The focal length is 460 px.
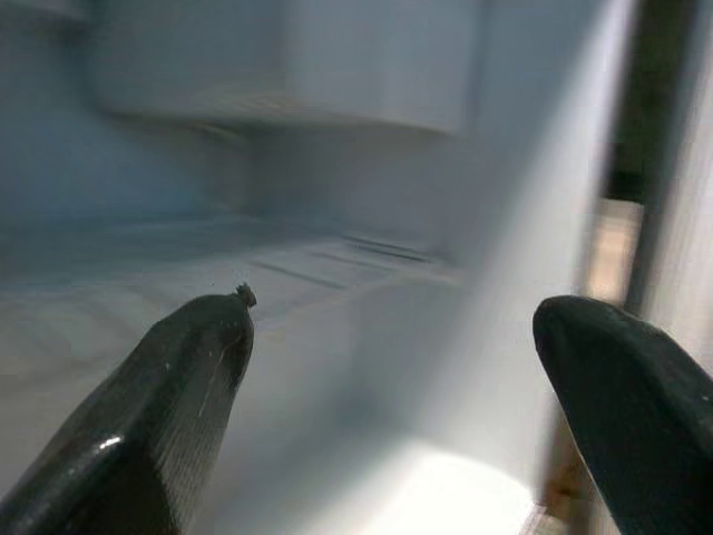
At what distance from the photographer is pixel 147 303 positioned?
236 mm

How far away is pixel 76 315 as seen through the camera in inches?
8.47

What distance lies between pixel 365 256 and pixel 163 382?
319mm

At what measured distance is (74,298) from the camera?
23.7cm

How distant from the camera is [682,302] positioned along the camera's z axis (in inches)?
11.29

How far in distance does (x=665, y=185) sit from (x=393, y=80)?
0.601 ft

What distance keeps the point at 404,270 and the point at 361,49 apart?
15.8 cm

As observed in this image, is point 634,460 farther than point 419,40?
No

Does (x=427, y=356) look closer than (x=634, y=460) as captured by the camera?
No

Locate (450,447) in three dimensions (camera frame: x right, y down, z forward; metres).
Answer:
(0.080, 0.159, 0.401)

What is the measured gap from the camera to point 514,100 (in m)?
0.322

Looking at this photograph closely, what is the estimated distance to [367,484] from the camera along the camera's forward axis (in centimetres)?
37.6

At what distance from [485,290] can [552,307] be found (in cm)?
26.9

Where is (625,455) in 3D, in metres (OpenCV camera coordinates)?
(0.042, 0.029, 0.071)

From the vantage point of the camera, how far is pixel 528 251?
13.10 inches

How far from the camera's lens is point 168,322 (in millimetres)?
78

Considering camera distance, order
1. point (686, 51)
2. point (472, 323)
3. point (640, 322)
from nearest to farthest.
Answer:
point (640, 322) < point (686, 51) < point (472, 323)

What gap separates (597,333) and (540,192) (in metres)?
0.265

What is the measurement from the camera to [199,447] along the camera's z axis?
0.236ft

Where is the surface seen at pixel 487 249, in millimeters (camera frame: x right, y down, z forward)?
(98, -14, 351)

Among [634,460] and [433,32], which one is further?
[433,32]

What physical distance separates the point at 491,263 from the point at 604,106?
13.0 cm

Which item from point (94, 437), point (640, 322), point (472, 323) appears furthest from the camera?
point (472, 323)
